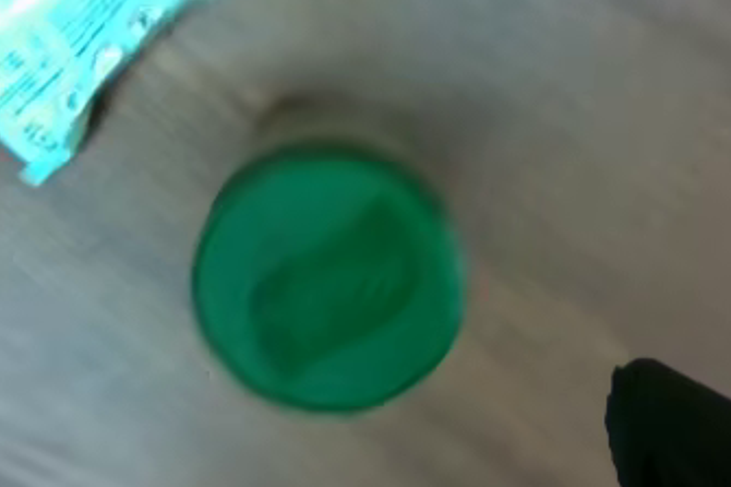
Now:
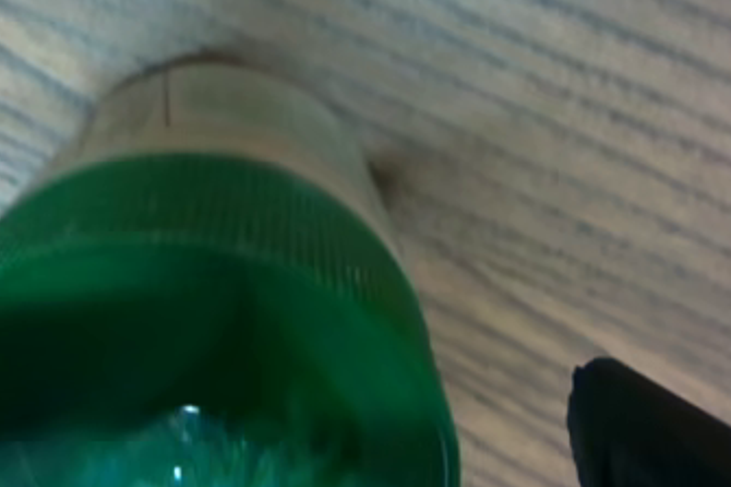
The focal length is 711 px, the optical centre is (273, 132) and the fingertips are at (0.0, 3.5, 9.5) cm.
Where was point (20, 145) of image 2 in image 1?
[210, 131]
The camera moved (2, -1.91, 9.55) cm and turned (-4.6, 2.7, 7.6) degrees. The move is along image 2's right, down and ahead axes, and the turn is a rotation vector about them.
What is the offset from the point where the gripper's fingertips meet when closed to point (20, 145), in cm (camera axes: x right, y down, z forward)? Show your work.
In image 1: (210, 131)
Lens distortion: small
Corrected for the turn = (210, 131) rotated by (4.6, -2.7, -7.6) degrees = (173, 84)
Disparity in x = 173 - 20 = 153 px
Pixels from centre = 173 - 273 = -100 px
Depth = (focal length * move right - pixels from centre * move ahead) / disparity = (711 * 2 - (-100) * 9.55) / 153 = (1422 - (-955)) / 153 = 2377 / 153 = 15.5 cm
Right of the camera = (x - centre x) * depth / focal length = (20 - 273) * 15.5 / 711 = -5.5 cm
Down from the camera = (y - centre y) * depth / focal length = (145 - 132) * 15.5 / 711 = 0.3 cm
Offset = (right, down, depth) - fingertips = (-5.5, 0.3, 15.5) - (0.0, 3.5, 9.5) = (-5.5, -3.2, 6.0) cm
Between the fingers? no
